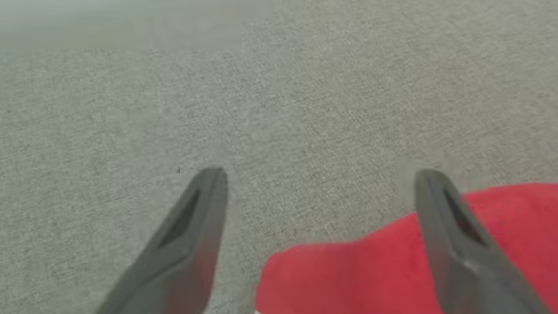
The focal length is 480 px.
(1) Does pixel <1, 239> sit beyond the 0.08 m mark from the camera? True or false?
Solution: True.
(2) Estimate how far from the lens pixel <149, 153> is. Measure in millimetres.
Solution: About 223 mm.
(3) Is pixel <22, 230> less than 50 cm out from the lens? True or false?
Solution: True.
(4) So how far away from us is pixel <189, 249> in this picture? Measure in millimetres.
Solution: About 85 mm.
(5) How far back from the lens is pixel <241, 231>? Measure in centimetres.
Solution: About 19.8 cm.
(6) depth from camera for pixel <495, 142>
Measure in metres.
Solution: About 0.233 m.
